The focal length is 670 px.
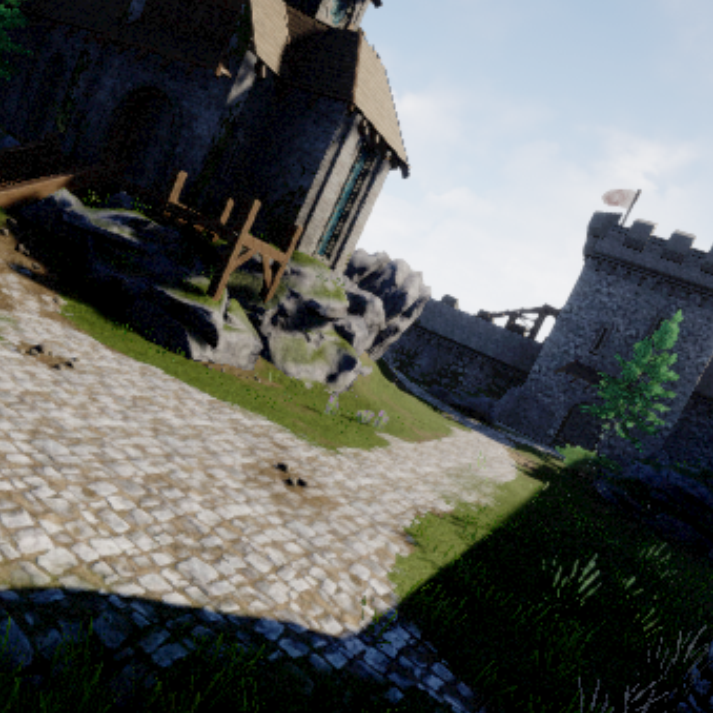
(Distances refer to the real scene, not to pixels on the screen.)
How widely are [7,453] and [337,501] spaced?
20.7 ft

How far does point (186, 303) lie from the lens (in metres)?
19.0

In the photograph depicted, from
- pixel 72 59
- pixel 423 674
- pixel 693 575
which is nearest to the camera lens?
pixel 423 674

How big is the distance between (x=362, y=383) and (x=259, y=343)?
6.61 metres

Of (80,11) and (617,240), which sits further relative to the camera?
(617,240)

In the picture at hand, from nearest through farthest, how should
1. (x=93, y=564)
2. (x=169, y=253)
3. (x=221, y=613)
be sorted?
(x=93, y=564), (x=221, y=613), (x=169, y=253)

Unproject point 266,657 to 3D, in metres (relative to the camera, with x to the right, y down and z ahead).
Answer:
(-0.93, 3.04, 6.67)

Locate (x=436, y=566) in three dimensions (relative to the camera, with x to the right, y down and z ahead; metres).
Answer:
(1.29, 3.62, 11.87)

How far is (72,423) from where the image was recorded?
9.78 m

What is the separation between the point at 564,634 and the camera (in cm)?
1177

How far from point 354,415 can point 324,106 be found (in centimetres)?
1169

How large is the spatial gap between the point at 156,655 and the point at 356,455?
37.0ft

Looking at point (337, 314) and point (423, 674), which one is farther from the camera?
point (337, 314)

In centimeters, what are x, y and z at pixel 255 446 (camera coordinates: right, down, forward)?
(-208, 183, 1336)

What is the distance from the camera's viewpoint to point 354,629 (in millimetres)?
8390

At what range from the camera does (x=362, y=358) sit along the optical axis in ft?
94.0

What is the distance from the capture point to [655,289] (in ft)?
169

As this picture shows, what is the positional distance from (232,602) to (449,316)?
175ft

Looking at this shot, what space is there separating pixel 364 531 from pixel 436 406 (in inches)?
1144

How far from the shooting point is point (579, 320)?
53.2 m

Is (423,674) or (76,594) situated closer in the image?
(76,594)

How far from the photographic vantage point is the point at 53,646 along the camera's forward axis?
17.7 feet

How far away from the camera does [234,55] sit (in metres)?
23.5
